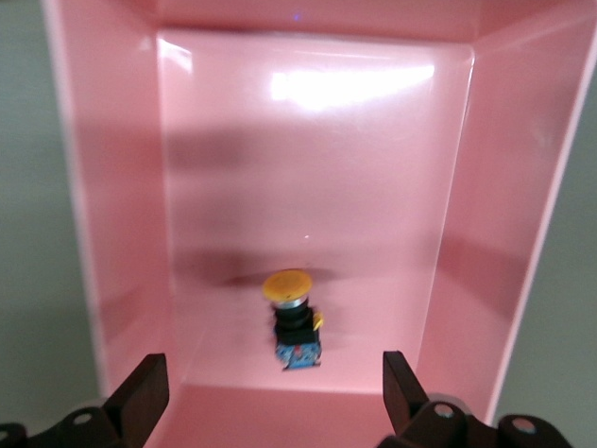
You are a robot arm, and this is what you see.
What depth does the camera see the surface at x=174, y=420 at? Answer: Approx. 306 mm.
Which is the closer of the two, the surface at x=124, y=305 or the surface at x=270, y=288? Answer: The surface at x=124, y=305.
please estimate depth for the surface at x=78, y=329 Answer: Approx. 318 mm.
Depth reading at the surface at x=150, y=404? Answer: Approx. 131 mm.
